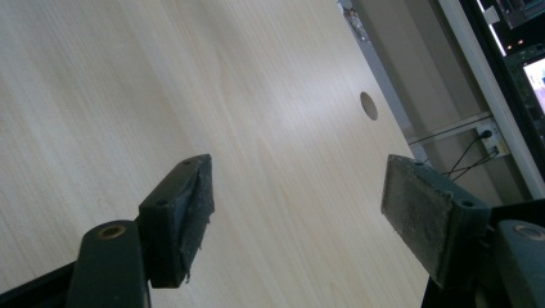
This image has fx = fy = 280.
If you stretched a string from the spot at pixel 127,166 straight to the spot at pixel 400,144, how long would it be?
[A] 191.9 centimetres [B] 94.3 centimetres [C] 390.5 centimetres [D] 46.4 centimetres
[D] 46.4 centimetres
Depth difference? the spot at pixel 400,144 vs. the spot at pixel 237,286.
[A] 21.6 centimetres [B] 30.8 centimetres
[B] 30.8 centimetres
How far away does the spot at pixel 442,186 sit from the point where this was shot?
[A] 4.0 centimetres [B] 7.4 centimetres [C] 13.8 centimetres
[B] 7.4 centimetres
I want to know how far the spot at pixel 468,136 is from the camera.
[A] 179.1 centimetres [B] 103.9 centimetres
[B] 103.9 centimetres
